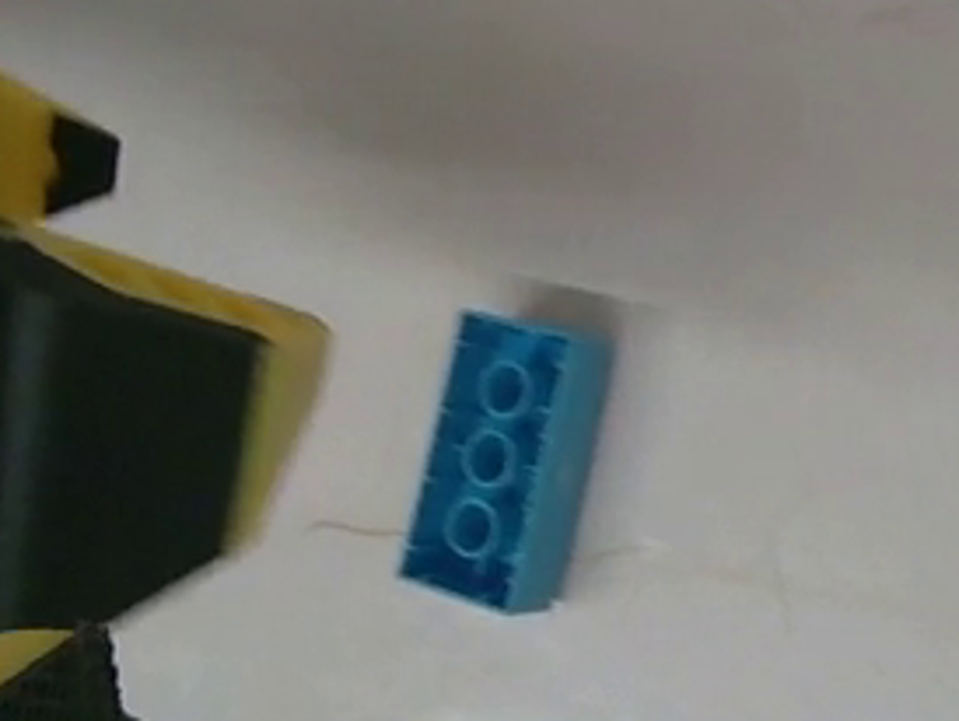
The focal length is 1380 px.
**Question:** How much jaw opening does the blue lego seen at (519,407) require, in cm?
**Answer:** Edge to edge, the blue lego seen at (519,407) spans 3.7 centimeters.

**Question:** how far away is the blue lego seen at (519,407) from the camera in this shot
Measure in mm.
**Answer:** Looking through the camera, the blue lego seen at (519,407) is about 313 millimeters away.

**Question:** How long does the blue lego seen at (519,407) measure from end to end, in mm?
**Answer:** The true length of the blue lego seen at (519,407), not its pixel size, is 64 millimeters.

